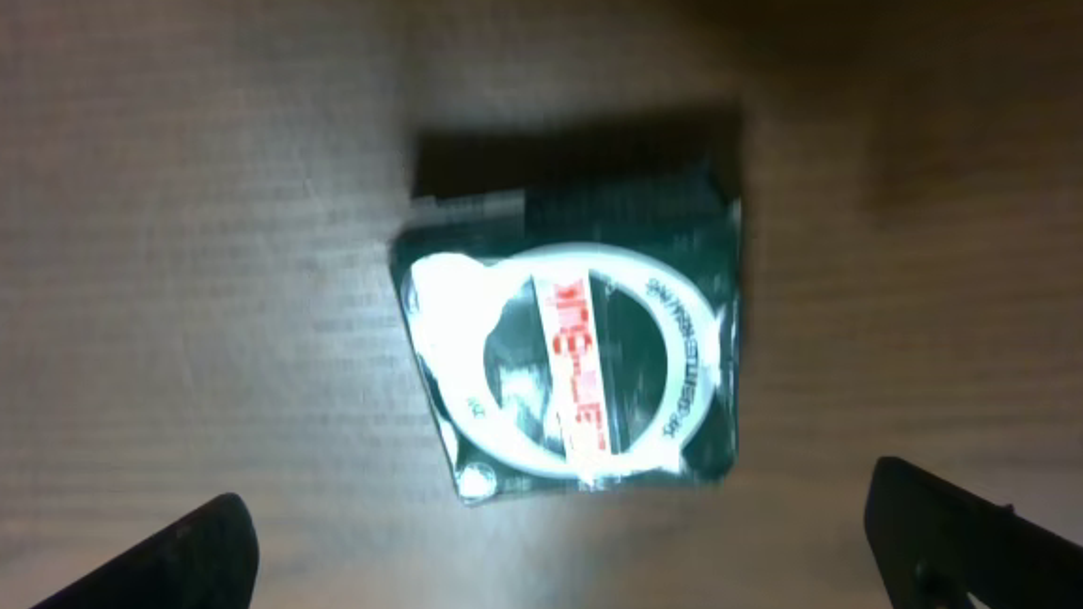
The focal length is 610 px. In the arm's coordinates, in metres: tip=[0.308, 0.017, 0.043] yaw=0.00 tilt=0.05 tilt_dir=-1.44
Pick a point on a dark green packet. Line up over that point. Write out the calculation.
Dark green packet: pixel (553, 279)
Spot straight below the gripper: (537, 407)
Offset right in the picture ~ 0.003 m
Offset up in the picture ~ 0.029 m
Picture right, in the arm's axes = (cos(yaw), sin(yaw)) = (cos(0.00), sin(0.00)) = (1.000, 0.000)
Picture up, in the arm's axes = (-sin(yaw), cos(yaw)) = (0.000, 1.000)
Move = offset right * picture right + offset up * picture up = 0.003 * (1.000, 0.000) + 0.029 * (0.000, 1.000) = (0.003, 0.029) m
Goal = tip + move = (0.308, 0.017) + (0.003, 0.029) = (0.311, 0.046) m
Distance to move = sqrt(0.003**2 + 0.029**2) = 0.029 m
Lined up before the move (within 0.02 m)? 0.029 >= 0.02, so no
